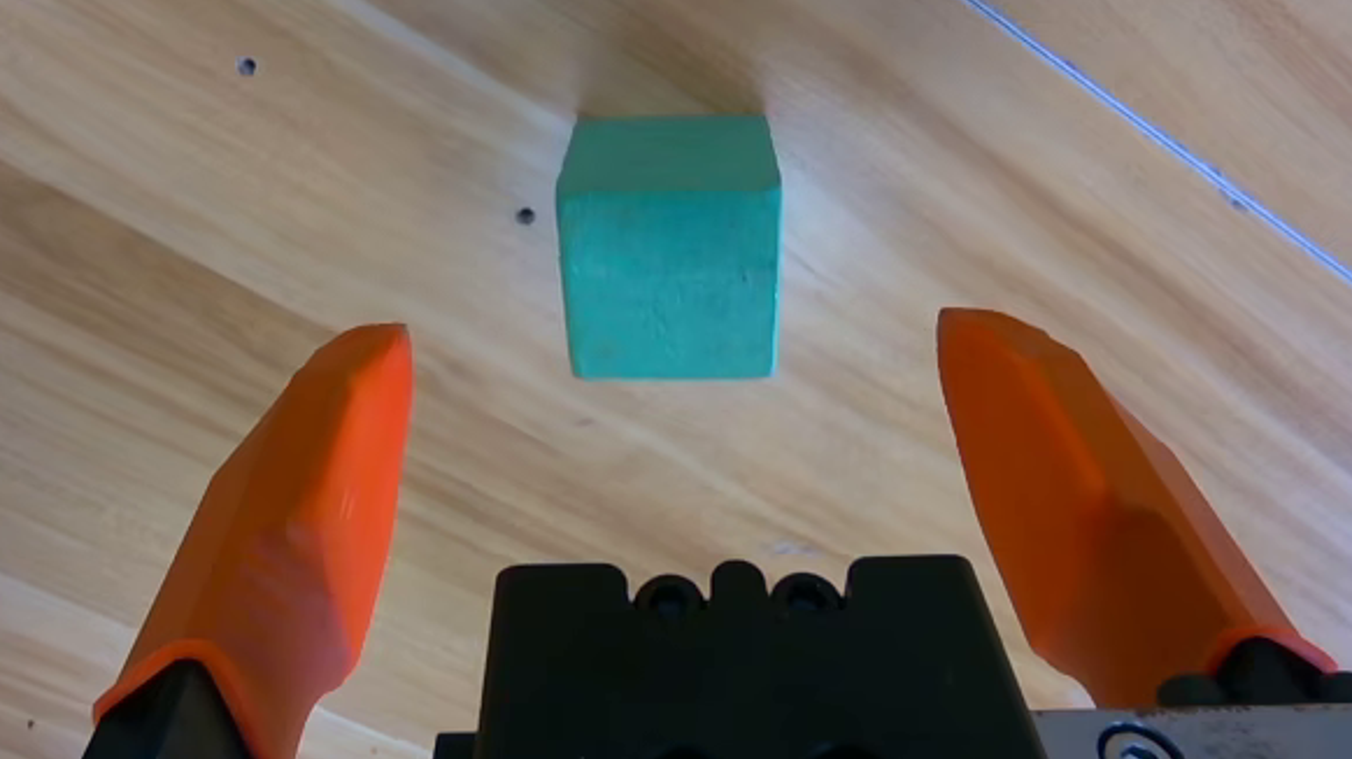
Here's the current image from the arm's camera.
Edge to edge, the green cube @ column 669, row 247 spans 39 millimeters.
